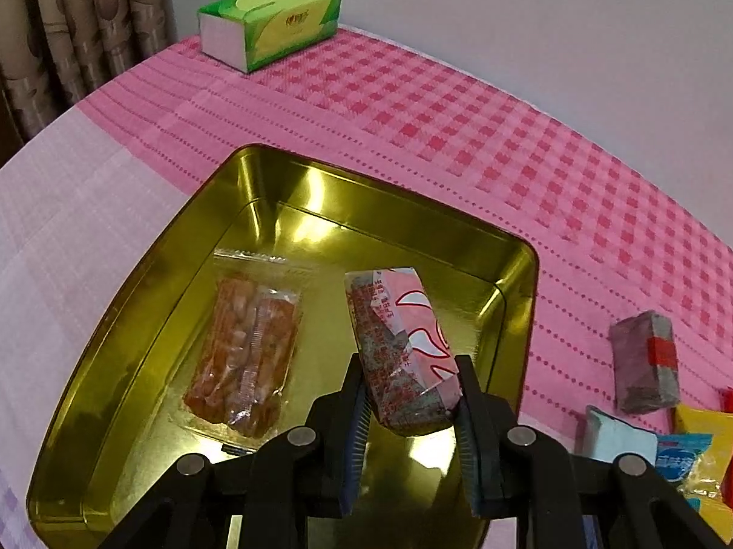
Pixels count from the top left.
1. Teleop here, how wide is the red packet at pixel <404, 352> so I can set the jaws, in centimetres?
~2.6 cm
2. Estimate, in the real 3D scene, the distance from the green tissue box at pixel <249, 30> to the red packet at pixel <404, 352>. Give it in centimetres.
~33.4 cm
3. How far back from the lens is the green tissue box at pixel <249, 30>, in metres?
~0.271 m
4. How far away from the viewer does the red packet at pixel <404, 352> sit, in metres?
~0.105 m
